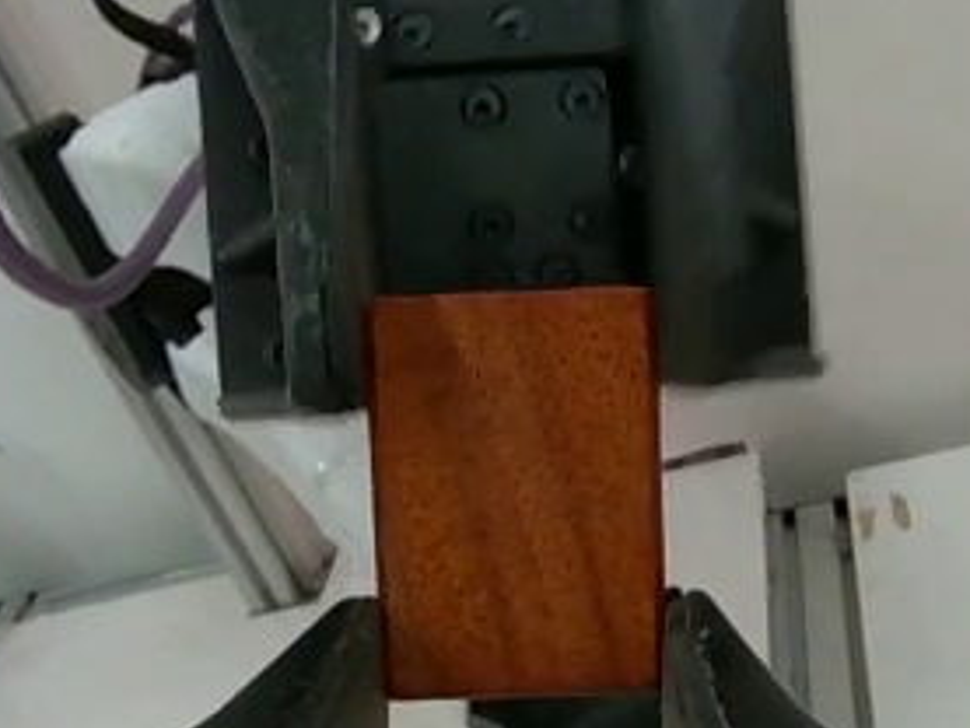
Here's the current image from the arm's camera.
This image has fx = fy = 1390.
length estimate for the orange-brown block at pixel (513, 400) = 4 centimeters
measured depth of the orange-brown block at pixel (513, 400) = 14 centimeters
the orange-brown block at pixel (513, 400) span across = 3 centimeters
